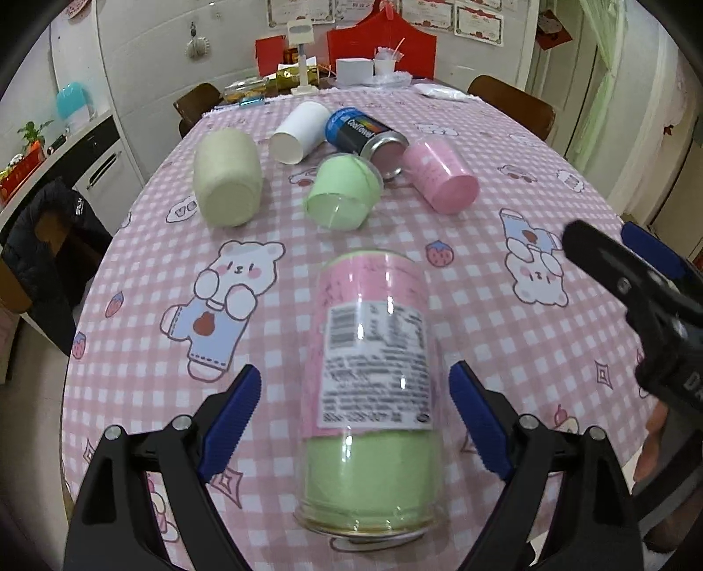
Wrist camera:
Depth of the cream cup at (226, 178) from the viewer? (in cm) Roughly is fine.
About 20cm.
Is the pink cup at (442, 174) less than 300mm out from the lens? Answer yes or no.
Yes
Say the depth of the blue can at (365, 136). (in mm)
About 249mm.
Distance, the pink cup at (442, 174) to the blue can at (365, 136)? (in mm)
Roughly 91mm in a straight line.
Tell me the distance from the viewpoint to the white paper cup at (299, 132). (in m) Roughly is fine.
0.29m or so.
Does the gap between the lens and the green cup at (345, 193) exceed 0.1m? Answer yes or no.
Yes
